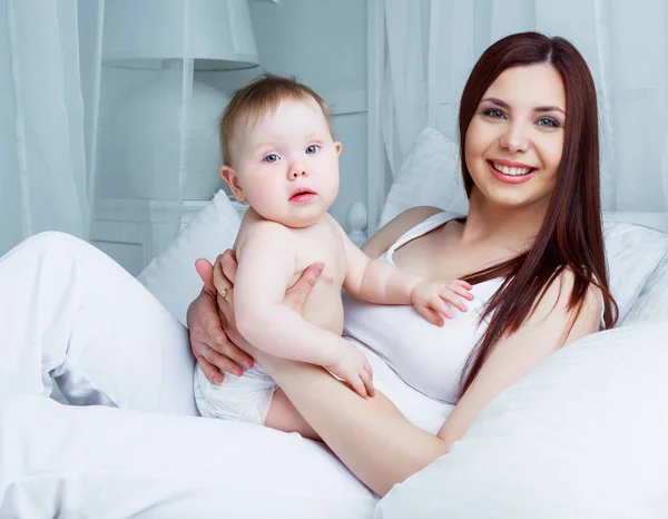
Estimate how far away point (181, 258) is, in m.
1.938
